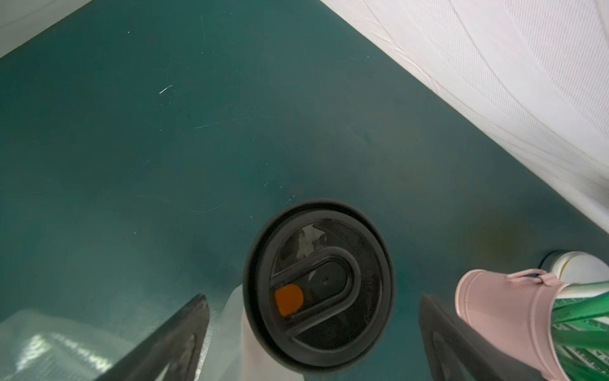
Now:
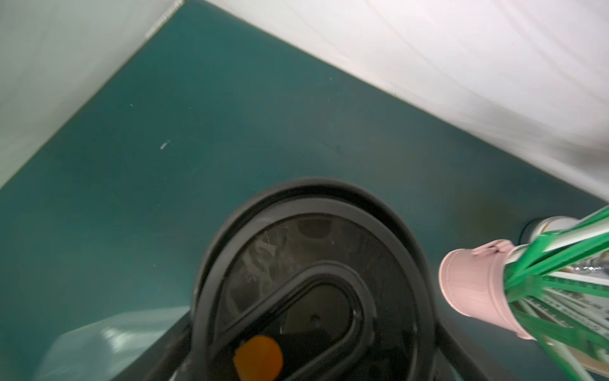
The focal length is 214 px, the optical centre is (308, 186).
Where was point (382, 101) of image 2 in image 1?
[419, 95]
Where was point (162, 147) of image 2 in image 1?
[161, 91]
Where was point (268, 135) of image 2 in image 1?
[290, 105]
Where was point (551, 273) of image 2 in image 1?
[605, 318]
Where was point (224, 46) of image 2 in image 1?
out of view
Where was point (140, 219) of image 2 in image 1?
[120, 174]
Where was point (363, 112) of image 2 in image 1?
[399, 102]
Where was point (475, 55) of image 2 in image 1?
[540, 62]
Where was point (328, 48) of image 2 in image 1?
[370, 22]
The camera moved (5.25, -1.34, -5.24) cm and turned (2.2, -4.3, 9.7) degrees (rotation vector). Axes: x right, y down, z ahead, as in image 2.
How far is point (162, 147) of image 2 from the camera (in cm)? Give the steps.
Match in image 1: (161, 91)
Lens distortion: small, but non-square pixels can throw off triangulation
Estimated depth ~ 37.5 cm
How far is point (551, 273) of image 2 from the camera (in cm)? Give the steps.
Match in image 1: (605, 318)
Lens distortion: small, but non-square pixels can throw off triangulation
Estimated depth ~ 23.0 cm
